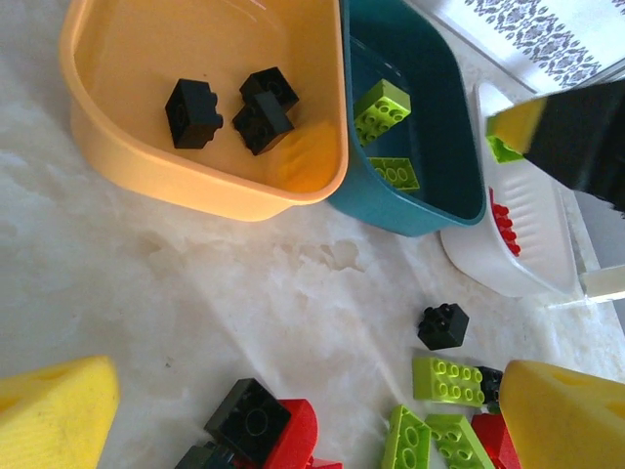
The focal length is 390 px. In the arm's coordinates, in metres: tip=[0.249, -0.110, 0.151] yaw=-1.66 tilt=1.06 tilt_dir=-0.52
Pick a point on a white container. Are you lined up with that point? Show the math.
White container: pixel (547, 253)
Spot straight below the gripper: (146, 402)
Offset right in the image ≈ 0.397 m
Offset up in the image ≈ 0.167 m
Image right, in the arm's axes = (cos(yaw), sin(yaw)) = (cos(-1.66), sin(-1.66)) = (-0.089, -0.996)
Image up, in the arm's axes = (-sin(yaw), cos(yaw)) = (0.996, -0.089)
Move = offset right × image right + offset up × image up = 0.397 × (-0.089, -0.996) + 0.167 × (0.996, -0.089) = (0.131, -0.410) m
Target = tip + move = (0.249, -0.110) + (0.131, -0.410) = (0.380, -0.520) m
Length of the move = √(0.131² + (-0.410)²) = 0.430 m
Lined up (within 0.02 m)? 0.430 ≥ 0.02, so no
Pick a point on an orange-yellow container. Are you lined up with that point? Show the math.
Orange-yellow container: pixel (146, 180)
Spot straight below the gripper: (146, 402)
Offset right in the image ≈ -0.028 m
Offset up in the image ≈ 0.105 m
Image right, in the arm's axes = (cos(yaw), sin(yaw)) = (cos(-1.66), sin(-1.66)) = (-0.089, -0.996)
Image up, in the arm's axes = (-sin(yaw), cos(yaw)) = (0.996, -0.089)
Move = offset right × image right + offset up × image up = -0.028 × (-0.089, -0.996) + 0.105 × (0.996, -0.089) = (0.107, 0.019) m
Target = tip + move = (0.249, -0.110) + (0.107, 0.019) = (0.356, -0.091) m
Length of the move = √(0.107² + 0.019²) = 0.109 m
Lined up (within 0.02 m)? 0.109 ≥ 0.02, so no
